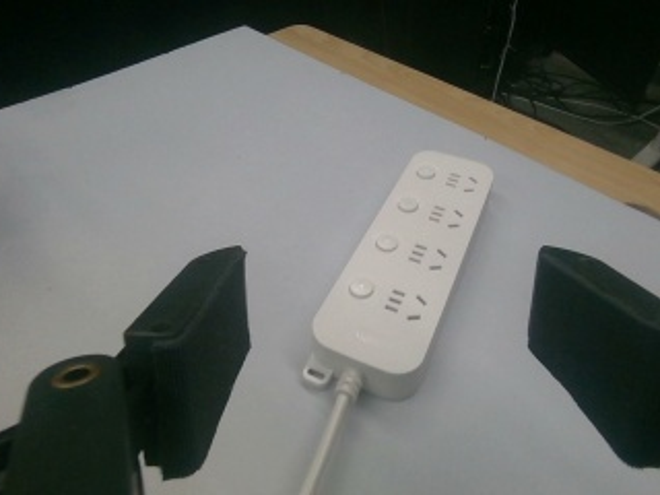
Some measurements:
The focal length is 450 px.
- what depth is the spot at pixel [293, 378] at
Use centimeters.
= 27.0
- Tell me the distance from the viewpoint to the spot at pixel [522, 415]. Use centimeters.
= 25.1
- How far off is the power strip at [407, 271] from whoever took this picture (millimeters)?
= 284
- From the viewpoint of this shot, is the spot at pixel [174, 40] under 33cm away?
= no
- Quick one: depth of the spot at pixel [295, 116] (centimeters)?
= 47.2
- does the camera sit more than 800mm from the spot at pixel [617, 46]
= yes
